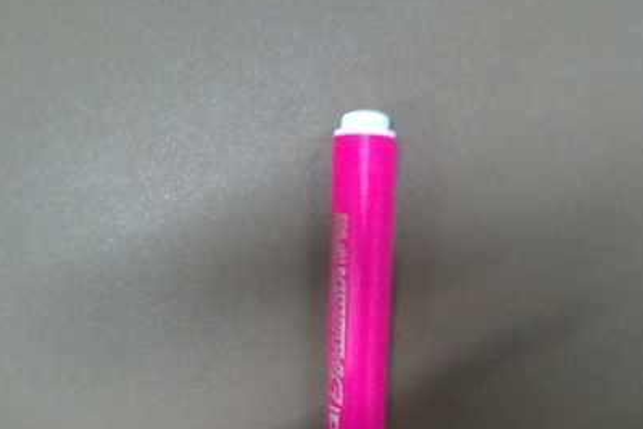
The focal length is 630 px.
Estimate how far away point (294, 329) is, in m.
0.166
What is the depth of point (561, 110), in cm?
16.4
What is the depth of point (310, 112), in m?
0.159
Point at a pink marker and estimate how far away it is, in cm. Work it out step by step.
Position in the image: (363, 144)
Edges: (327, 367), (387, 369)
Apparent size = √((387 − 327)² + (369 − 367)²) = 60 px
Physical size ≈ 1.5 cm
Depth = focal length × physical size ÷ apparent size = 630 × 1.5 ÷ 60 = 15.8 cm
